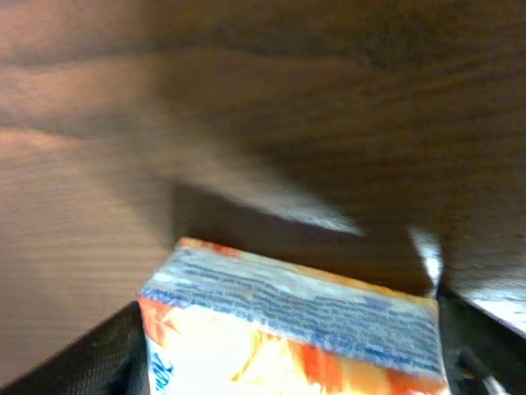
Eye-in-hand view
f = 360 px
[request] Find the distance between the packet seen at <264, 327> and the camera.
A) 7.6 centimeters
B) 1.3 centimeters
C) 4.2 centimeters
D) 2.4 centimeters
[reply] A
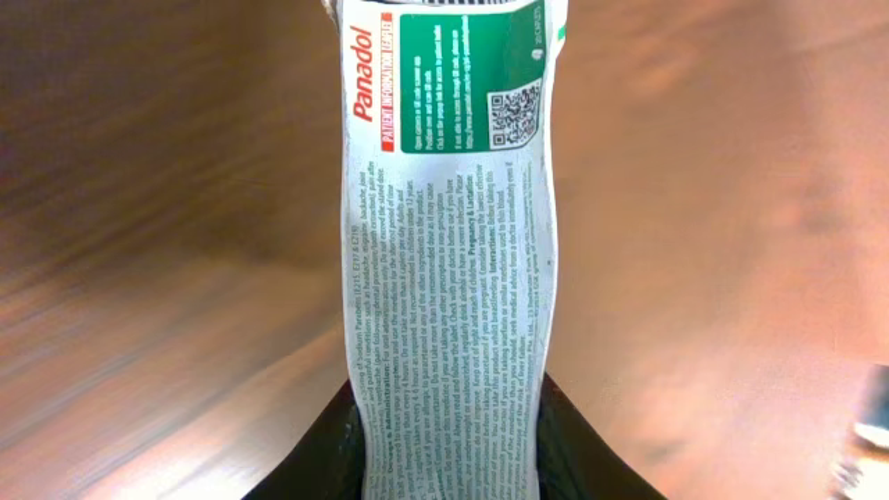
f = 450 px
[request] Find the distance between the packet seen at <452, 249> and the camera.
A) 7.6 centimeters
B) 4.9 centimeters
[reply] A
